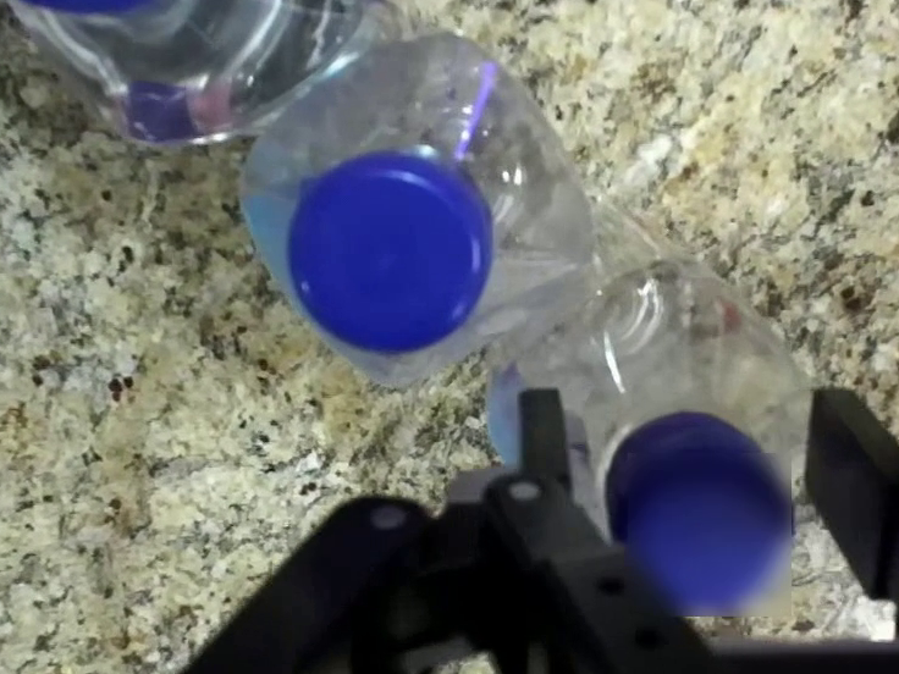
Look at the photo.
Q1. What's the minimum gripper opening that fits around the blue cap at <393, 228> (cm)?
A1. 2.9 centimeters.

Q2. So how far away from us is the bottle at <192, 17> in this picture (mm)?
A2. 144 millimeters.

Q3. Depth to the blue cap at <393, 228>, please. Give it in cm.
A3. 12.9 centimeters.

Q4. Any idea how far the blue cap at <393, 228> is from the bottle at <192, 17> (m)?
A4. 0.053 meters.

